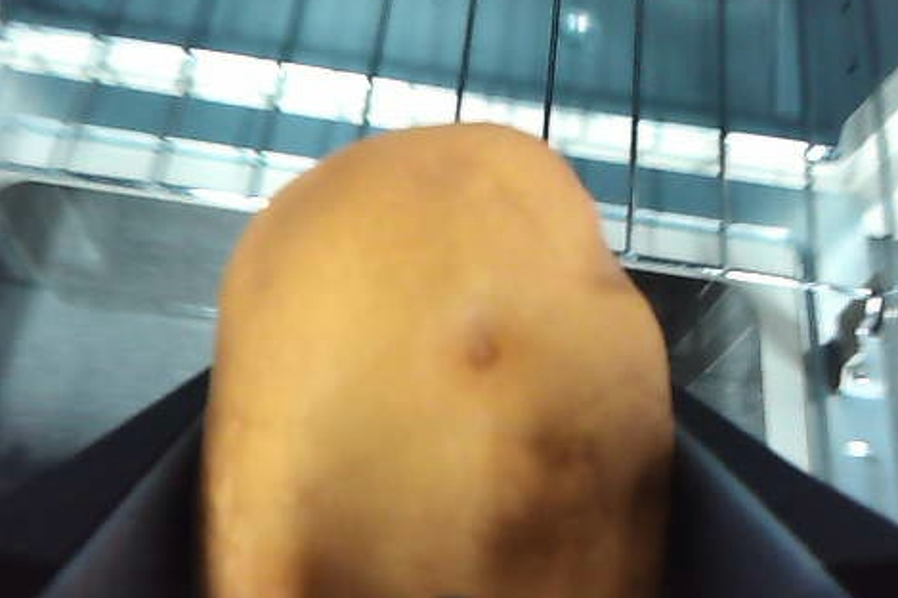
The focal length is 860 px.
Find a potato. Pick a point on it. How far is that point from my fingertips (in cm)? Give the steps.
Where the fingertips would meet: pixel (440, 381), depth ≈ 13.4 cm
Potato: pixel (442, 409), depth ≈ 8.1 cm
Ahead = object depth - fingertip depth = 8.1 - 13.4 = -5.3 cm
Right of the fingertips ≈ 0.0 cm
Down from the fingertips ≈ -0.8 cm
Straight-line distance = √(ahead² + right² + down²) = √((-5.3)² + 0.0² + (-0.8)²) = 5.4 cm
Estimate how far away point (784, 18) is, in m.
0.302
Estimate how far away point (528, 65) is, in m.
0.286
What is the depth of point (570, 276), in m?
0.093
